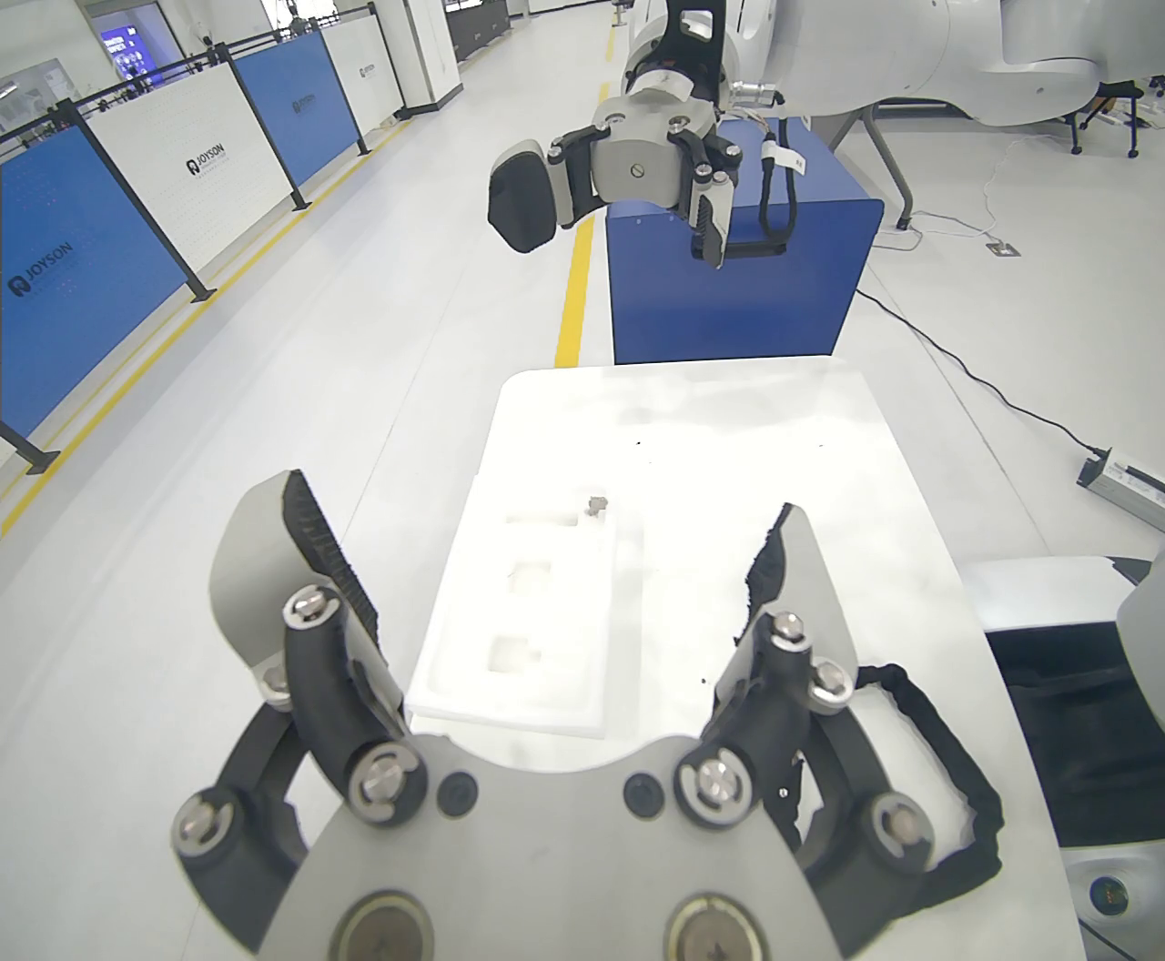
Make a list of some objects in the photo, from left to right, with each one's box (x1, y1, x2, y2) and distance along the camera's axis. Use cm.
white barrier panel: [88, 66, 290, 271], 261.4 cm
small metal part: [171, 794, 234, 857], 6.0 cm
blue barrier panel: [237, 33, 358, 185], 339.5 cm
small metal part: [283, 584, 340, 630], 8.1 cm
white barrier panel: [321, 15, 403, 135], 407.7 cm
small metal part: [329, 892, 433, 961], 4.7 cm
small metal part: [348, 743, 419, 824], 5.8 cm
small metal part: [437, 772, 479, 818], 6.0 cm
blue box: [606, 119, 884, 364], 75.2 cm
small metal part: [623, 772, 665, 820], 5.9 cm
small metal part: [665, 895, 765, 961], 4.7 cm
small metal part: [678, 748, 753, 827], 5.8 cm
small metal part: [808, 657, 855, 713], 7.7 cm
small metal part: [870, 792, 934, 859], 6.1 cm

